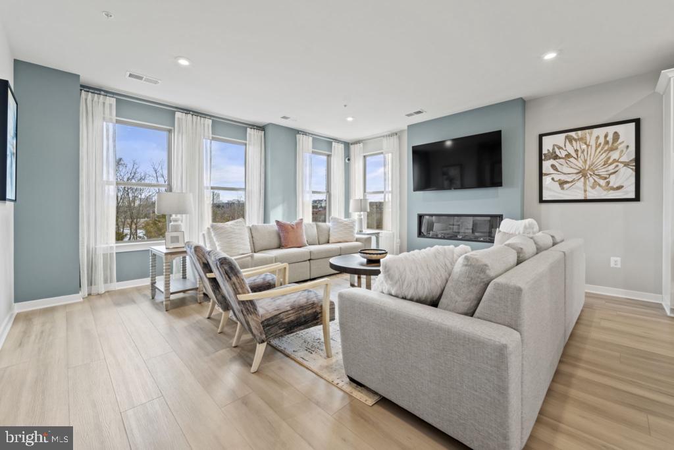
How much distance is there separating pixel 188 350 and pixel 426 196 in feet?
14.6

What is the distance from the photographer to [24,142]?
312 cm

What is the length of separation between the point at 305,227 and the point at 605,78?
450 cm

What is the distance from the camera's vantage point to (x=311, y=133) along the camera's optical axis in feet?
20.0

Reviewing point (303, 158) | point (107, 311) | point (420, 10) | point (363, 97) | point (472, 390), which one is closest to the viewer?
point (472, 390)

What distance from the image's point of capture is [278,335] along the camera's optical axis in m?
2.00

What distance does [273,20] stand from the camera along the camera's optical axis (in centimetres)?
244

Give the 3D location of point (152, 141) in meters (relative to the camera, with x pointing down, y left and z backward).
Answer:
(-1.24, 2.75, -4.36)

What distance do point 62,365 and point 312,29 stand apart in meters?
3.22

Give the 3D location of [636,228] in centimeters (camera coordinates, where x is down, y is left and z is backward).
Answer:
(5, -360, -352)

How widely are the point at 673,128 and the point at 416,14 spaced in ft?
9.31

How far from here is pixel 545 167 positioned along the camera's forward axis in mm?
4141

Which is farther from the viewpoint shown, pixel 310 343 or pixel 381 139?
pixel 381 139

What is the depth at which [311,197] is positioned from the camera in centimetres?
605

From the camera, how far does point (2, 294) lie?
254 cm

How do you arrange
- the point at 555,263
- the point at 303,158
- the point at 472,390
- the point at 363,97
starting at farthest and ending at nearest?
the point at 303,158 → the point at 363,97 → the point at 555,263 → the point at 472,390

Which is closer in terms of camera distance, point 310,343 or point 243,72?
point 310,343

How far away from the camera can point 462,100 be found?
168 inches

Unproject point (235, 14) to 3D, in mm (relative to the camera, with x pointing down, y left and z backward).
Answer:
(-1698, 817, -2367)

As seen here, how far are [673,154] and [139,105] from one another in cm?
639

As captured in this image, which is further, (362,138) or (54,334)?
(362,138)

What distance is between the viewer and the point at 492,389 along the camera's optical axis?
1.12m

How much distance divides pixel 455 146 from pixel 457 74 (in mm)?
1587
